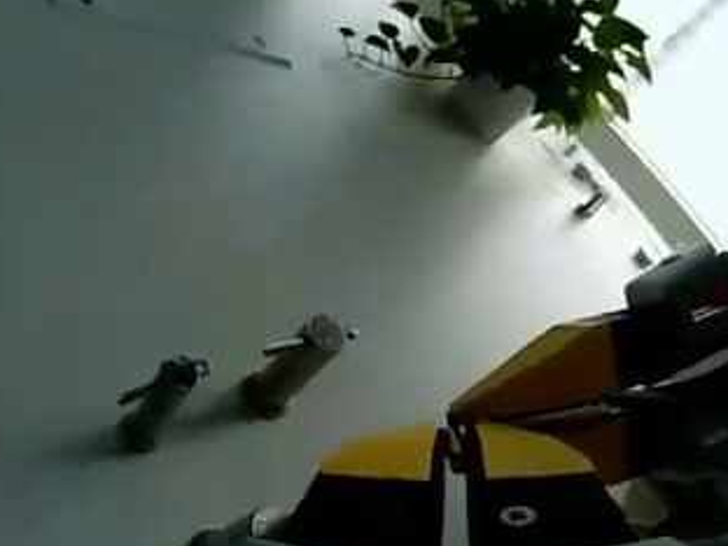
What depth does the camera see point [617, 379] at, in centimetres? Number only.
12.2

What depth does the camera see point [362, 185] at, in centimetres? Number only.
46.1

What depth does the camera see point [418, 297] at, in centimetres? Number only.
40.0

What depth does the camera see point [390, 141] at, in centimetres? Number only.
57.0

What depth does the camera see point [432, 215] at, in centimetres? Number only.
51.3

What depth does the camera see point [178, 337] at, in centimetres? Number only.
24.0

